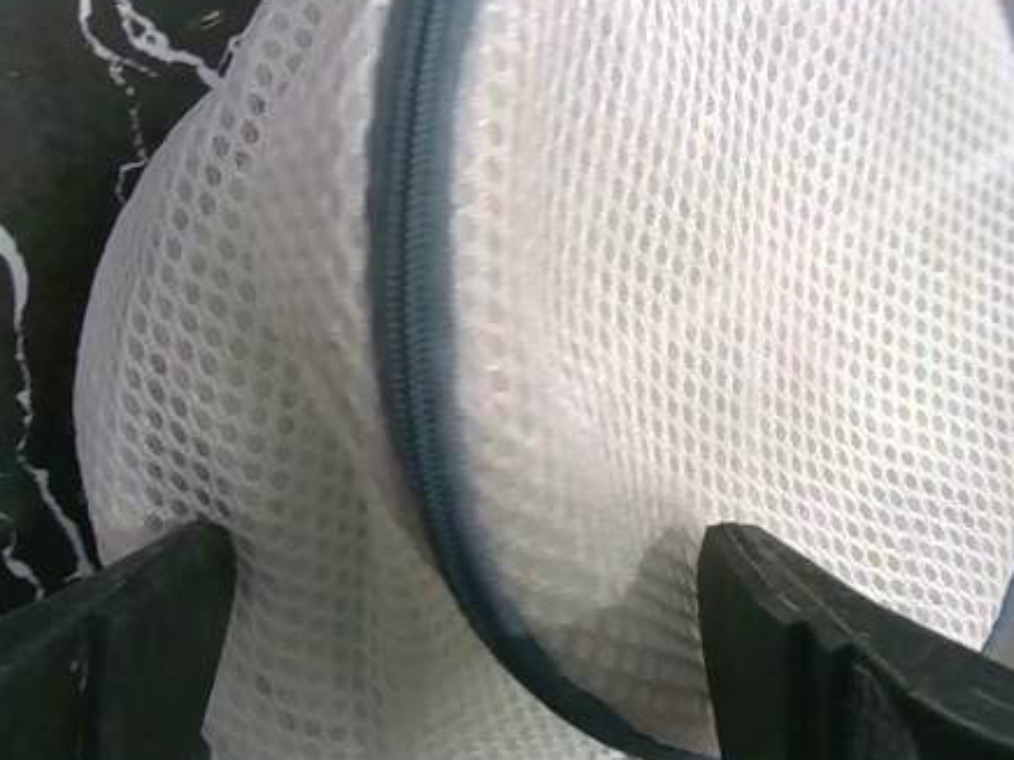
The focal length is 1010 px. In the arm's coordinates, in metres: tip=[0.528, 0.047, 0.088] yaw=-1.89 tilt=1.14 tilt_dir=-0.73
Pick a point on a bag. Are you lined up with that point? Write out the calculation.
Bag: pixel (575, 287)
Going straight down, the gripper lands at: (461, 542)
Offset right in the picture ~ -0.002 m
Offset up in the picture ~ 0.033 m
Picture right, in the arm's axes = (cos(yaw), sin(yaw)) = (cos(-1.89), sin(-1.89)) = (-0.314, -0.949)
Picture up, in the arm's axes = (-sin(yaw), cos(yaw)) = (0.949, -0.314)
Move = offset right * picture right + offset up * picture up = -0.002 * (-0.314, -0.949) + 0.033 * (0.949, -0.314) = (0.032, -0.008) m
Goal = tip + move = (0.528, 0.047) + (0.032, -0.008) = (0.560, 0.039) m
Length of the move = sqrt(0.032**2 + (-0.008)**2) = 0.033 m
Lined up (within 0.02 m)? 0.033 >= 0.02, so no
